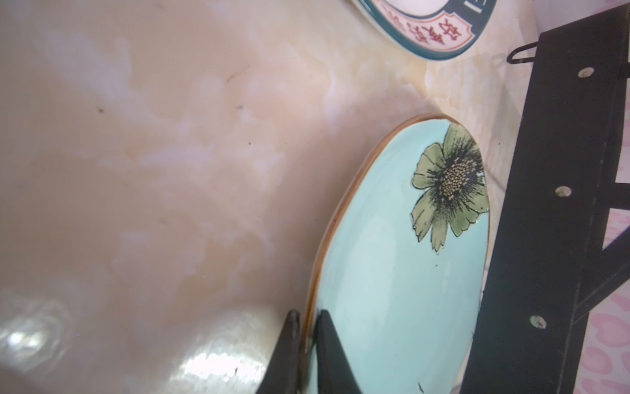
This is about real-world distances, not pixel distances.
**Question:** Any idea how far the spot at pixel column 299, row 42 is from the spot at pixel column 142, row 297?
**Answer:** I'd say 11.4cm.

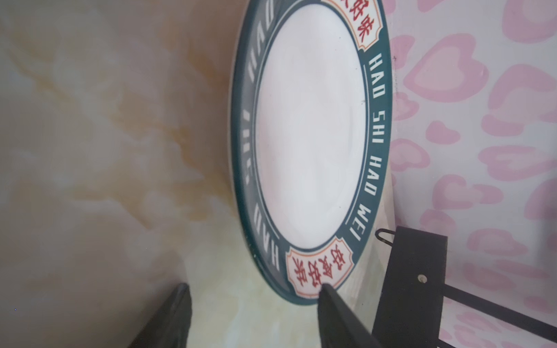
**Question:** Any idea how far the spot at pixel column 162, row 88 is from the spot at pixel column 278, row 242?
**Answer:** I'd say 9.1cm.

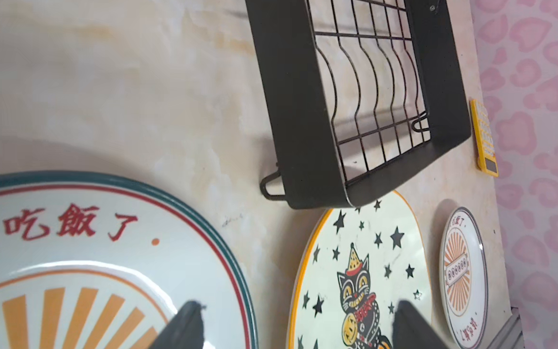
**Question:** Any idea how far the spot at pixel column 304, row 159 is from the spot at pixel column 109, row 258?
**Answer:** I'd say 11.1cm.

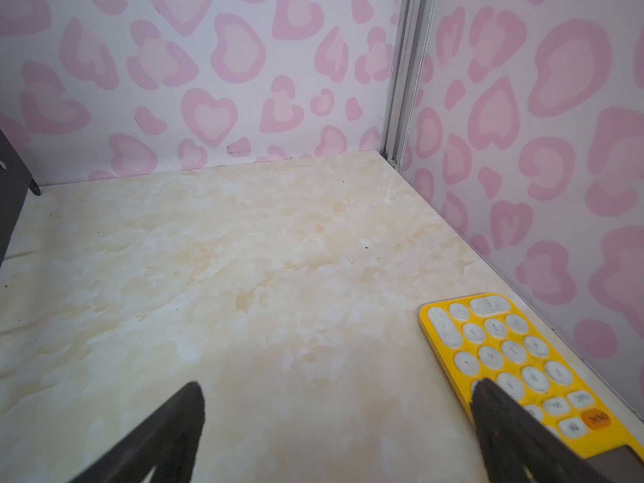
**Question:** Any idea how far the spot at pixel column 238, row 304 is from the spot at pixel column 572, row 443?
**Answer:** I'd say 23.7cm.

